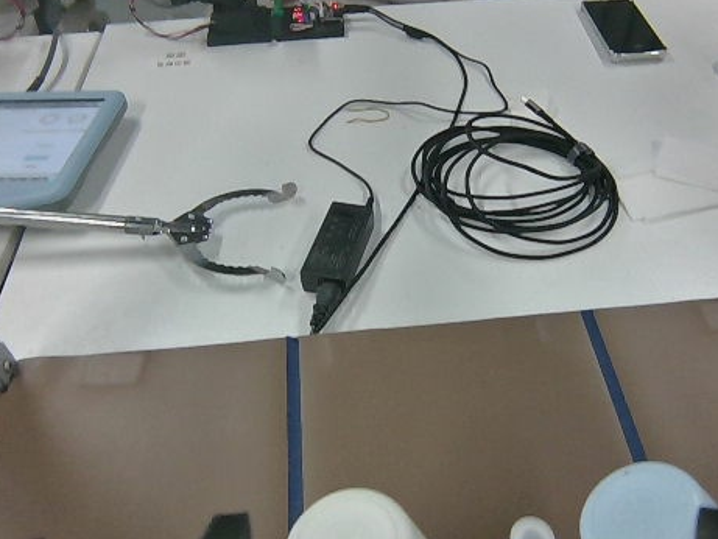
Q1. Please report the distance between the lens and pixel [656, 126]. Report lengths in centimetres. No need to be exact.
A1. Around 85 centimetres.

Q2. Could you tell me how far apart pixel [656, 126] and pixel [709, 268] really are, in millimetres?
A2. Around 233 millimetres.

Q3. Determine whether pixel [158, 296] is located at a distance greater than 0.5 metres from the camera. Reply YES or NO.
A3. YES.

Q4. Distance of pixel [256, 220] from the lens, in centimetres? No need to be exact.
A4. Around 79 centimetres.

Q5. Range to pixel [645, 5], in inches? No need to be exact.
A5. Around 42 inches.

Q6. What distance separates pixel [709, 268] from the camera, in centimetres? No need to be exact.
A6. Around 69 centimetres.

